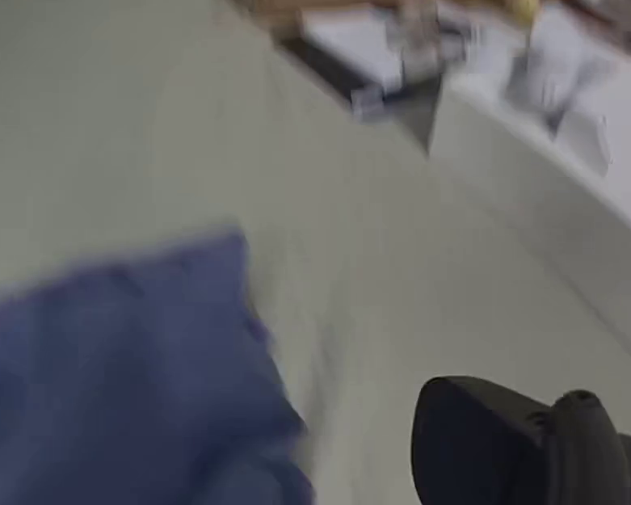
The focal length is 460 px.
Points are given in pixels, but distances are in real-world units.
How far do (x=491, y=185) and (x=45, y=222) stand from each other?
1.001 feet

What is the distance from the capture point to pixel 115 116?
0.346m

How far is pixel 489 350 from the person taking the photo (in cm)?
24.7

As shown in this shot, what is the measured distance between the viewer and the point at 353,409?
8.76 inches

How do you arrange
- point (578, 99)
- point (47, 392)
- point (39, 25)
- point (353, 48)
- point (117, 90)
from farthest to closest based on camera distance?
point (39, 25)
point (353, 48)
point (117, 90)
point (578, 99)
point (47, 392)

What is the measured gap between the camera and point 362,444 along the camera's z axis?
0.212 meters

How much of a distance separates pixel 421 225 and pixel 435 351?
88mm

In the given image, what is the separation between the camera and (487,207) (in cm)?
31.4

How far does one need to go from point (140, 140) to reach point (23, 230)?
11.7 cm

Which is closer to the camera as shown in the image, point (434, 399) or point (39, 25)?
point (434, 399)

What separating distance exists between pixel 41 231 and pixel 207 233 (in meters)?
0.113

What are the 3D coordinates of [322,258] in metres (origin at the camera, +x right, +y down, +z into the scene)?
(0.005, 0.004, 0.277)

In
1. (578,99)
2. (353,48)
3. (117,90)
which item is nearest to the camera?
(578,99)

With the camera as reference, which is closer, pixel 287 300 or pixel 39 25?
pixel 287 300

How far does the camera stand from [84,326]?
0.748ft

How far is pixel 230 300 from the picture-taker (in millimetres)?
251

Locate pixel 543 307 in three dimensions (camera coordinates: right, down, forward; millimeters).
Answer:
(140, 36, 266)

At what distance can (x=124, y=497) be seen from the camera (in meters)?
0.180

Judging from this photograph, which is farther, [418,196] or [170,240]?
[418,196]

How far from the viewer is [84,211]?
0.281 meters

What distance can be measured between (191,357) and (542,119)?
25.4 cm

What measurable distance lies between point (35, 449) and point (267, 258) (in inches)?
6.56

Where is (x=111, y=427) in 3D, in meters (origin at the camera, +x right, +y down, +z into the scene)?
(-0.093, 0.088, 0.199)
